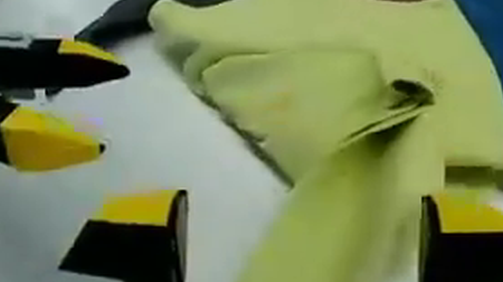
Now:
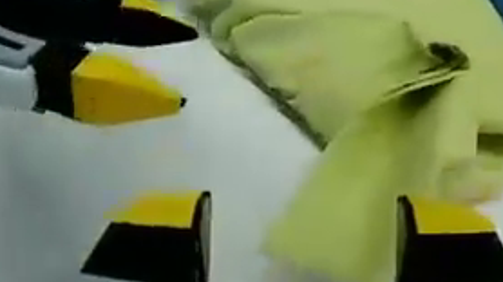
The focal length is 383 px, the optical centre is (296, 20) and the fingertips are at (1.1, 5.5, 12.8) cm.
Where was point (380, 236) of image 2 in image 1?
out of view
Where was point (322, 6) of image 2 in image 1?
[292, 41]
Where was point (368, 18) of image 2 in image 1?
[337, 52]
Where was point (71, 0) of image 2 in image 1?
[15, 52]
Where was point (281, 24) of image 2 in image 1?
[249, 64]
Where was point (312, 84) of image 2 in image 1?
[279, 126]
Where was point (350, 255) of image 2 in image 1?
out of view
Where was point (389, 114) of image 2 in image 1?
[355, 156]
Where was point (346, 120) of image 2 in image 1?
[309, 166]
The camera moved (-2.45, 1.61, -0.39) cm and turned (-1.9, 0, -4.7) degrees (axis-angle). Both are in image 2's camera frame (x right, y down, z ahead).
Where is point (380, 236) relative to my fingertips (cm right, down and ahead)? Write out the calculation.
Match in image 1: out of view, so can't triangulate
Estimated depth ≈ 14.4 cm
Right of the camera ≈ 3.7 cm
Down from the camera ≈ 9.3 cm
From the fingertips = (right, down, depth) − fingertips = (3.7, 9.3, 14.4) − (1.1, 5.5, 12.8) = (2.6, 3.8, 1.6) cm
Between the fingers? no
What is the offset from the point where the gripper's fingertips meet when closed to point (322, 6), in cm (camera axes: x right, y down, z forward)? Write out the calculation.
Match in image 1: (292, 41)
Lens distortion: small
Without the rotation = (292, 41) rotated by (1.9, 0, 4.7) degrees = (291, 28)
Shift in x = 291 − 322 = -31 px
Pixels from centre = 291 − 296 = -5 px
Depth = (focal length × move right − pixels from centre × move ahead) / shift = (383 × (-2.45) − (-5) × (-0.39)) / (-31) = (-938.35 − 1.95) / (-31) = -940.3 / (-31) = 30.3 cm
Right of the camera = (x − centre x) × depth / focal length = (322 − 296) × 30.3 / 383 = 2.1 cm
Down from the camera = (y − centre y) × depth / focal length = (6 − 20) × 30.3 / 383 = -1.1 cm
From the fingertips = (right, down, depth) − fingertips = (2.1, -1.1, 30.3) − (1.1, 5.5, 12.8) = (1.0, -6.6, 17.5) cm
Between the fingers? no
